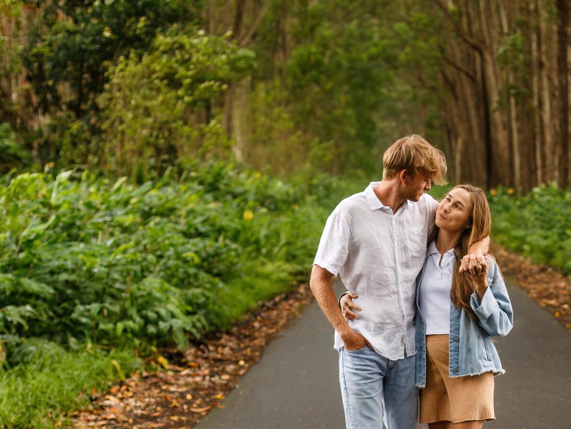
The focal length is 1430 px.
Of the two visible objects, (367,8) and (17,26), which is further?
(367,8)

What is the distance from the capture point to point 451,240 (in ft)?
21.1

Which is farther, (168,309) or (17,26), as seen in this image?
(17,26)

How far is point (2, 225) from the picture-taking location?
40.7ft

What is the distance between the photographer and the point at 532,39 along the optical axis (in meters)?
39.7

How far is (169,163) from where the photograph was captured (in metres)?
26.5

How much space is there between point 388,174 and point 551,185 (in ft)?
93.5

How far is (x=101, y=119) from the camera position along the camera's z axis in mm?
25104

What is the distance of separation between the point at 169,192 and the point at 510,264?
29.7 ft

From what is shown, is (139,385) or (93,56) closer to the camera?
(139,385)

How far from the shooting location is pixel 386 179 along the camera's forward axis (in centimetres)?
640

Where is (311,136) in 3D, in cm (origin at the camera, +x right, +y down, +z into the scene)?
(120, -360, 6638)

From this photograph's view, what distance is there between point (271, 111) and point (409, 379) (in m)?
40.7

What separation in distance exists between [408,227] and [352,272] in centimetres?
33

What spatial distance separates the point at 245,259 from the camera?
20.7 m

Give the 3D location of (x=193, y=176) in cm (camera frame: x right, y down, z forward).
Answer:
(-167, -70, 2611)

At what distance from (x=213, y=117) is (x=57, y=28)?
10160 millimetres

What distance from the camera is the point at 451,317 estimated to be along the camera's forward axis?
20.4 feet

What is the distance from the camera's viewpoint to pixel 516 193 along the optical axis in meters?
43.1

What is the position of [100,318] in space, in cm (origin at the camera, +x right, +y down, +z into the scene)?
(-160, 90, 1239)

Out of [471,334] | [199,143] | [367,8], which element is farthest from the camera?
[367,8]

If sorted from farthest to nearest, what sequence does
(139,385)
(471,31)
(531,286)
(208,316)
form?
(471,31), (531,286), (208,316), (139,385)

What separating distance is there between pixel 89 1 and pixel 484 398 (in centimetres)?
2154
